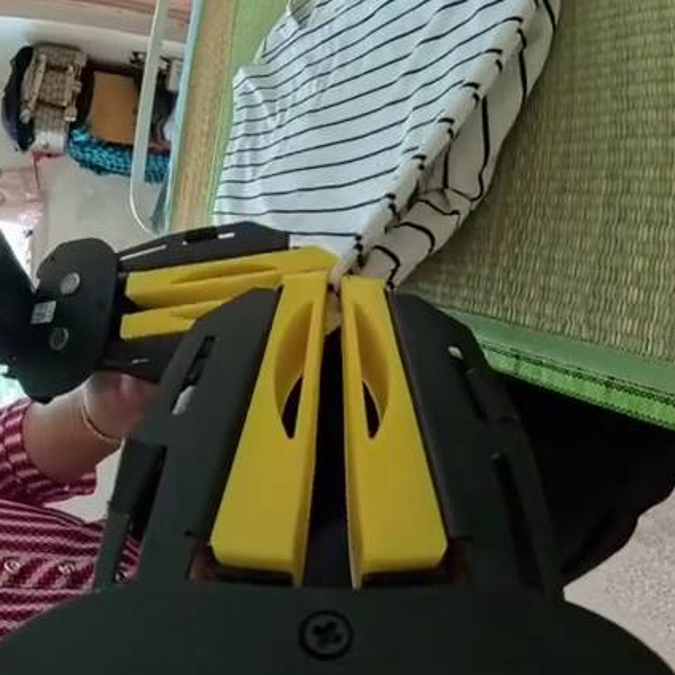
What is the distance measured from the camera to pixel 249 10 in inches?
21.79

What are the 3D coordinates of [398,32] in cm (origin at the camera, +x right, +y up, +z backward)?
(4.6, 22.0, -27.7)

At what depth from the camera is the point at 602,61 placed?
0.557ft

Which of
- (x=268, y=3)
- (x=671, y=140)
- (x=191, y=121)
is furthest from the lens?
(x=191, y=121)

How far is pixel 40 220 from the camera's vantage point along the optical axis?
6.957ft

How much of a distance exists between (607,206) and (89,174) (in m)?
2.685

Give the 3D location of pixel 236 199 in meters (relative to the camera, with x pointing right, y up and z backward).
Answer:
(-0.114, 0.152, -0.476)

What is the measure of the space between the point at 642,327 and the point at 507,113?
0.417 feet

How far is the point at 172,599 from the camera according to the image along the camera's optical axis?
0.165ft

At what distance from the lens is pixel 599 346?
7.24 inches

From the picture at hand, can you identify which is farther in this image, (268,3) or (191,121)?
(191,121)

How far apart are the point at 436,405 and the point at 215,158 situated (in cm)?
67.7

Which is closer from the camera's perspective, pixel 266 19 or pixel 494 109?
pixel 494 109

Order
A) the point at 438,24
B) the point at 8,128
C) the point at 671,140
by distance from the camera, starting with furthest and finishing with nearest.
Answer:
the point at 8,128 → the point at 438,24 → the point at 671,140

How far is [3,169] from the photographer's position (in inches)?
75.99

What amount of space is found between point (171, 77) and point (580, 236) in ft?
6.761

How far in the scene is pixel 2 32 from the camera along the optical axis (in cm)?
128.1

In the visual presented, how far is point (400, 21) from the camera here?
0.276 meters

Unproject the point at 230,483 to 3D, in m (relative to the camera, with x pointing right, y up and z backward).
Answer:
(-0.018, -0.024, -0.071)

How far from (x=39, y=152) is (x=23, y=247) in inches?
22.83

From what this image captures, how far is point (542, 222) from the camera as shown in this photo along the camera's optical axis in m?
0.207

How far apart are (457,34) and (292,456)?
26.3cm

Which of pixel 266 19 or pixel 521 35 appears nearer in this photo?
pixel 521 35
